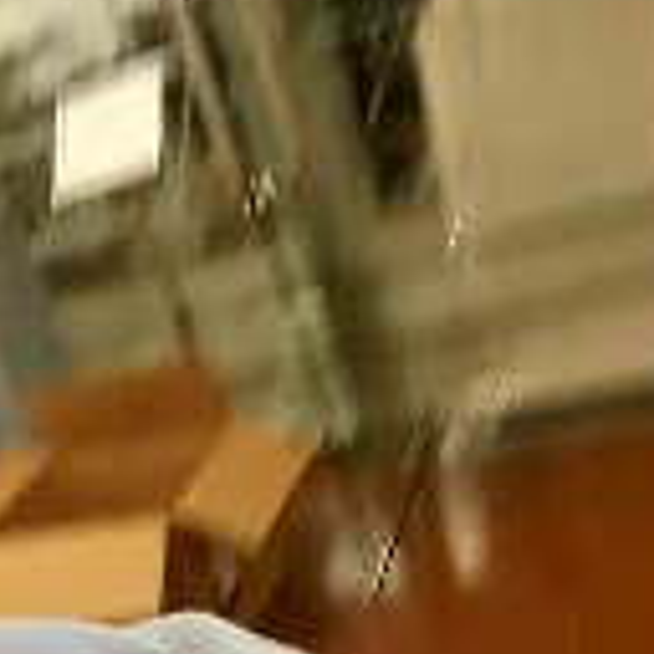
> distance camera point column 237, row 482
Tell me briefly.
Approximately 2.61 metres.
> Please tell me the depth of point column 390, row 631 as seen from the camera. Tell me briefly.
Around 2.36 metres.
> Range to point column 140, row 554? Answer in a sentence.
The depth is 2.38 metres.
> Tell me the distance from the camera to point column 237, row 508. Answer in a sentence.
It's about 2.54 metres away.
> Please tell me the depth of point column 380, row 610 as seen from the camera. Tell me briefly.
Roughly 2.43 metres.
> Estimate the camera's range to point column 329, row 569. Tell me briefly.
Close to 2.63 metres.
> What is the depth value of point column 268, row 513? Tell me briefly.
Maybe 2.57 metres.
